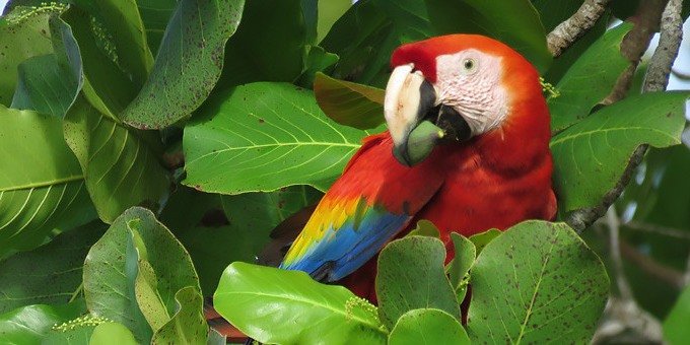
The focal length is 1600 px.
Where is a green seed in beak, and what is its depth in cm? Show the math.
Position in the image: (419, 143)
Endpoints: (400, 161), (436, 126)
Apparent size = √((436 - 400)² + (161 - 126)²) = 50 px
Actual size ≈ 4.5 cm
Distance from the camera = focal length · actual size / apparent size = 1600 · 4.5 / 50 = 144.0 cm
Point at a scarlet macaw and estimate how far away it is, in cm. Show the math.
Position in the image: (436, 158)
Endpoints: (306, 272), (536, 71)
Apparent size = √((536 - 306)² + (272 - 71)²) = 305 px
Actual size ≈ 28.3 cm
Distance from the camera = focal length · actual size / apparent size = 1600 · 28.3 / 305 = 148.5 cm
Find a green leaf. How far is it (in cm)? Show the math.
Position in the image: (266, 141)
Endpoints: (183, 145), (367, 133)
Apparent size = √((367 - 183)² + (145 - 133)²) = 184 px
Actual size ≈ 17.2 cm
Distance from the camera = focal length · actual size / apparent size = 1600 · 17.2 / 184 = 149.6 cm
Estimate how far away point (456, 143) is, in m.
1.50
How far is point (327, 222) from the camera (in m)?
1.54
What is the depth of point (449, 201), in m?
1.49
